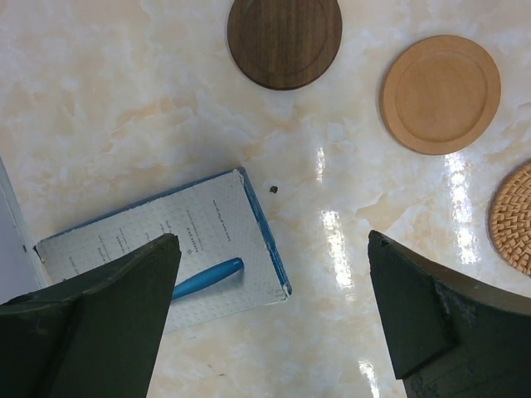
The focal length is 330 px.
Give me the range from the camera to the blue pen at pixel <209, 277>. (Unit: centimetres)
26.3

Would a 4.6 centimeters slot accommodate the light wooden round coaster at pixel <441, 89> widthwise?
No.

In this picture, how far from the camera is the light wooden round coaster at pixel <441, 89> (centimetres)?
25.0

